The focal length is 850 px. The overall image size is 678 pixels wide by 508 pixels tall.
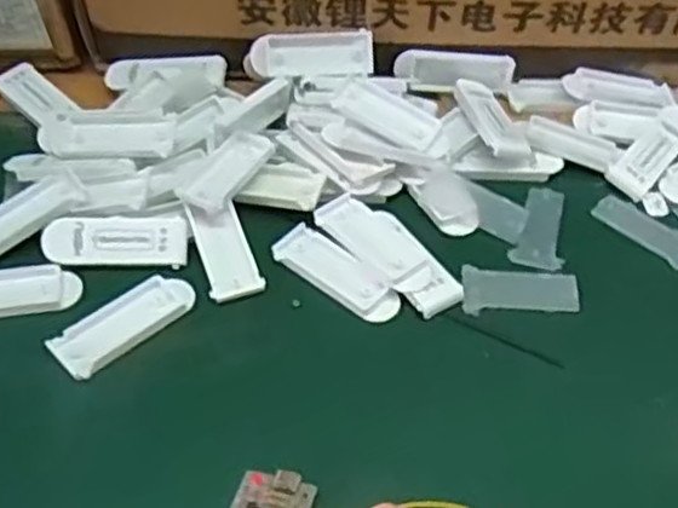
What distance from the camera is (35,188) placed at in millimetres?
371

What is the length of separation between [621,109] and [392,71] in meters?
0.115

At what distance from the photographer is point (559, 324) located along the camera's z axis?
344 millimetres

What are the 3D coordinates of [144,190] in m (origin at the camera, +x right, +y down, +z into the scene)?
(-0.082, -0.027, 0.364)

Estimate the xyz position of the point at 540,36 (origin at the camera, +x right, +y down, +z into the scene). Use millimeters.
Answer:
(98, -106, 412)

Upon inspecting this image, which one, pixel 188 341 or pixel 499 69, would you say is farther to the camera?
pixel 499 69

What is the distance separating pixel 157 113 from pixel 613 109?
22.0 cm

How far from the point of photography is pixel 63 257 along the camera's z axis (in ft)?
1.149

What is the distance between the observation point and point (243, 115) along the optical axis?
397 millimetres

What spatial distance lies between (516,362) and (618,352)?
0.041m

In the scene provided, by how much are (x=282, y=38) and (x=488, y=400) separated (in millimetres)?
198

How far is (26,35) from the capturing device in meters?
0.411

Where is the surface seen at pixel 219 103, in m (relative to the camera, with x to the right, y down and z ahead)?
(-0.056, -0.070, 0.400)

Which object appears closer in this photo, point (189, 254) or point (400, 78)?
point (189, 254)

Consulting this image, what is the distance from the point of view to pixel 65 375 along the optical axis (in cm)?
31.8

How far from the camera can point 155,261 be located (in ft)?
1.159

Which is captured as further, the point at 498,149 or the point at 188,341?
the point at 498,149

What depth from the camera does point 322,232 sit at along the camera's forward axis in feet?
1.197

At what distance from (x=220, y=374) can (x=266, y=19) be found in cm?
17.3

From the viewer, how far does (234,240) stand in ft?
1.175

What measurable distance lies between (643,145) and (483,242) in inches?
3.92
